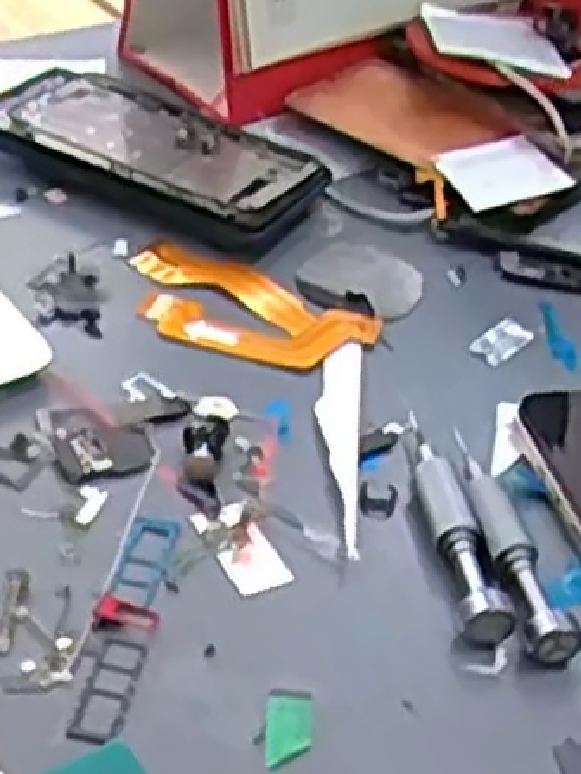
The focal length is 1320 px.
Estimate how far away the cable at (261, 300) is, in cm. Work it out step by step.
Endpoints: (129, 263), (379, 338)
Real span: about 10.8 cm
Apparent span = sqrt((379 - 129)^2 + (338 - 263)^2) = 261 px
Depth = focal length * real span / apparent span = 1320 * 10.8 / 261 = 54.6 cm
